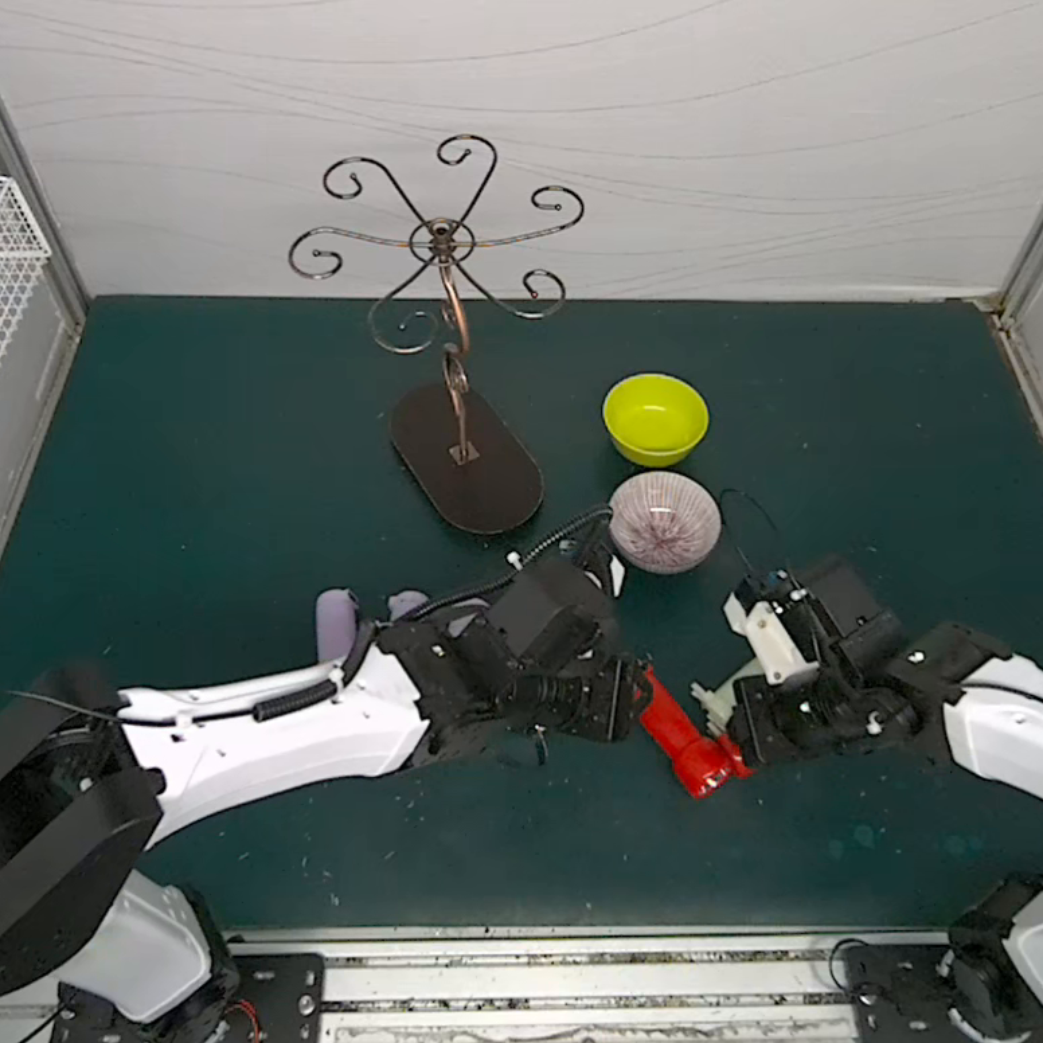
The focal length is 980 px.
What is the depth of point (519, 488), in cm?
105.3
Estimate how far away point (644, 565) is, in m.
0.976
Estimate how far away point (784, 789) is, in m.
0.855
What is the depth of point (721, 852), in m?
0.827
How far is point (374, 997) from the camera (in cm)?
76.1
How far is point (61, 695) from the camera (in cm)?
46.1
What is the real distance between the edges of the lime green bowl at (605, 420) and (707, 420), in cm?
11.4
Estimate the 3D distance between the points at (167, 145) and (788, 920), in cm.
95.0
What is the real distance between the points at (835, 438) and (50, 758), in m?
0.885
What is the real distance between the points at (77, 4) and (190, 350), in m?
0.400
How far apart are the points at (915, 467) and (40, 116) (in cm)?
103.3
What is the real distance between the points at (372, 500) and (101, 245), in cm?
46.8
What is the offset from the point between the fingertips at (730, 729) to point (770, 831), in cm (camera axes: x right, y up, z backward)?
3.3, -8.6, 0.8
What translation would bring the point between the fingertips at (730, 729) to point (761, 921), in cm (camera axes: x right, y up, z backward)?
1.2, -13.6, 5.9
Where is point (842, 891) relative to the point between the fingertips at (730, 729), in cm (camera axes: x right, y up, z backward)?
8.2, -11.9, 4.6
